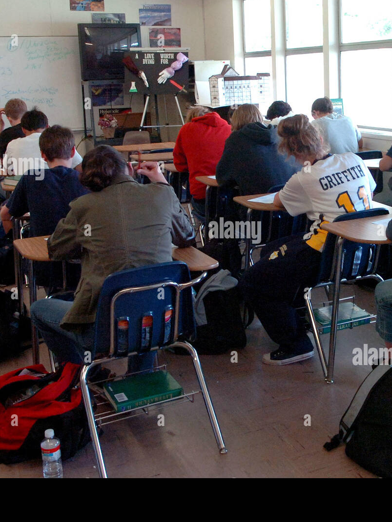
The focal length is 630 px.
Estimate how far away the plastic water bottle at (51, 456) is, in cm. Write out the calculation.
Edges: (49, 428), (53, 478)
Physical size: about 17.7 cm
Size in the image = sqrt((53 - 49)^2 + (478 - 428)^2) = 50 px
Depth = focal length * physical size / size in the image = 630 * 17.7 / 50 = 223.0 cm
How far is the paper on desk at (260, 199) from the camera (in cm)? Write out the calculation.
Edges: (248, 200), (276, 194)
Physical size: about 15.8 cm
Size in the image = sqrt((276 - 248)^2 + (200 - 194)^2) = 29 px
Depth = focal length * physical size / size in the image = 630 * 15.8 / 29 = 343.2 cm
